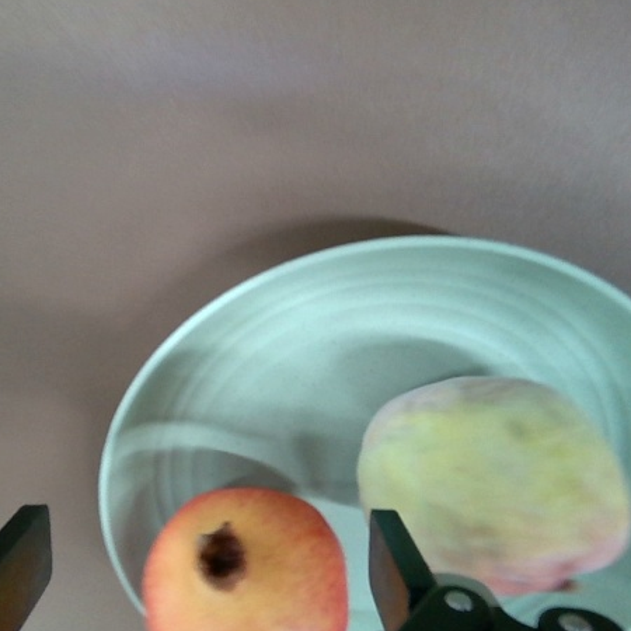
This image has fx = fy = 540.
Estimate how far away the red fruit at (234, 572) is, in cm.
17.4
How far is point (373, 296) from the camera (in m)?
0.188
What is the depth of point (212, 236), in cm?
19.1
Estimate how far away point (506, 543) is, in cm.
15.2
